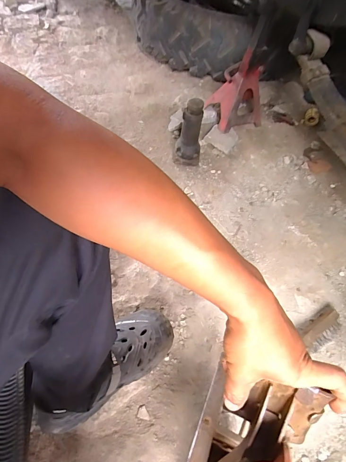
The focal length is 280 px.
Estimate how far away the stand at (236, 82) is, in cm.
94.1
